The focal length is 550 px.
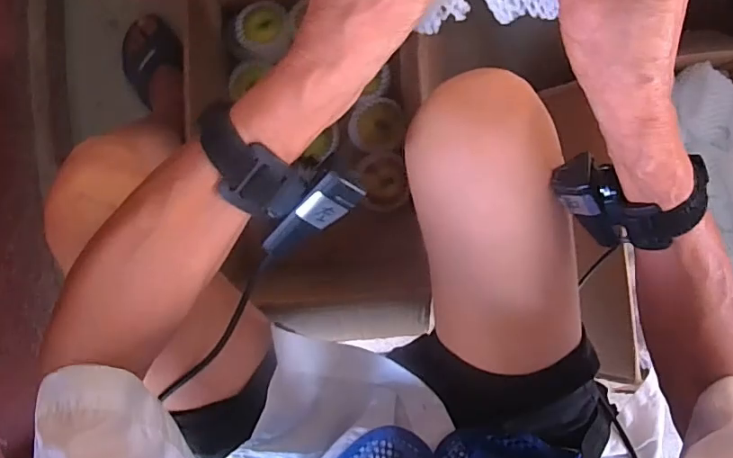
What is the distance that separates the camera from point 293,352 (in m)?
0.477

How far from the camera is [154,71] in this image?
74.9 centimetres

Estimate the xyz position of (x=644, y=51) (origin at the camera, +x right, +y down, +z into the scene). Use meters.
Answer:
(0.139, -0.088, 0.242)

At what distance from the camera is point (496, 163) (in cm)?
33.5

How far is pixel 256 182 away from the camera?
0.938 ft

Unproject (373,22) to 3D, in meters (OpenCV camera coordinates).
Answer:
(0.002, -0.099, 0.254)

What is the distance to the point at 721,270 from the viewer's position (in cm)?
30.0

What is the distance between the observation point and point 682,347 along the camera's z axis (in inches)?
13.07

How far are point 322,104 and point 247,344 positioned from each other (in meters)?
0.237

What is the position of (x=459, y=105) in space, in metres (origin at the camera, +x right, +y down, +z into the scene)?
(0.059, -0.079, 0.344)

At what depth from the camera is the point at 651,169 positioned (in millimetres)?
273

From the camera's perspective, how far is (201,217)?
288mm

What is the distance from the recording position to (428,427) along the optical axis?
467 millimetres
